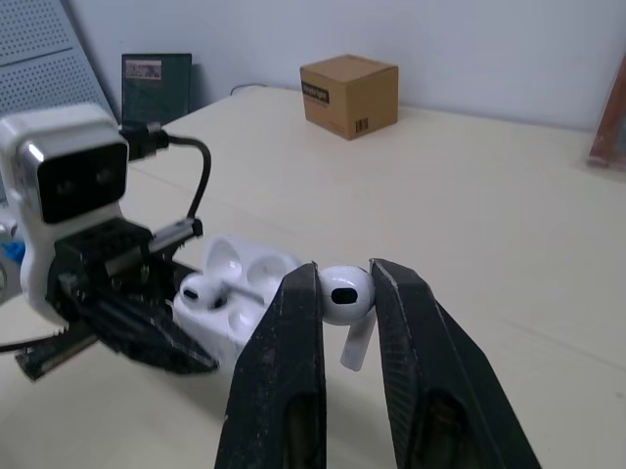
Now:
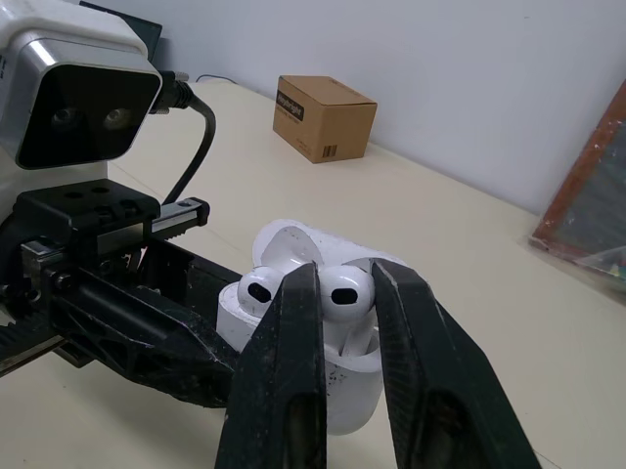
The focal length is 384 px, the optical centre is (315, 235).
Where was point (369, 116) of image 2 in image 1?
[392, 81]
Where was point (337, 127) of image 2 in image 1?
[363, 100]
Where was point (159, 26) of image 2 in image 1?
[189, 55]
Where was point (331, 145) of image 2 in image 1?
[361, 118]
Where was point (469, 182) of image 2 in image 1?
[512, 118]
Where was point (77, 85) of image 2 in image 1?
moved
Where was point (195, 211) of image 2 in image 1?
moved
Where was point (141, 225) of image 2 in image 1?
moved
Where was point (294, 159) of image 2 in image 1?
[329, 141]
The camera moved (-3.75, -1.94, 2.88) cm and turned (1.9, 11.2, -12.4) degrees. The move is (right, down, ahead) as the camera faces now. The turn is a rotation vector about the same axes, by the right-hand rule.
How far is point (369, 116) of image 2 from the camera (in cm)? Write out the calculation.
Same point in image 1: (392, 81)
Lens distortion: small
Corrected for the turn = (392, 81) rotated by (-1.9, -11.2, 12.4) degrees = (345, 111)
Disparity in x = 345 - 369 = -24 px
Pixels from centre = 345 - 315 = 30 px
Depth = (focal length * move right - pixels from centre * move ahead) / disparity = (384 * (-3.75) - 30 * 2.88) / (-24) = (-1440 - 86.4) / (-24) = -1526.4 / (-24) = 63.6 cm
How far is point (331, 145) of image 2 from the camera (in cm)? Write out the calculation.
Same point in image 1: (361, 118)
Lens distortion: small
Corrected for the turn = (361, 118) rotated by (-1.9, -11.2, 12.4) degrees = (308, 137)
Disparity in x = 308 - 331 = -23 px
Pixels from centre = 308 - 315 = -7 px
Depth = (focal length * move right - pixels from centre * move ahead) / disparity = (384 * (-3.75) - (-7) * 2.88) / (-23) = (-1440 - (-20.16)) / (-23) = -1419.84 / (-23) = 61.7 cm
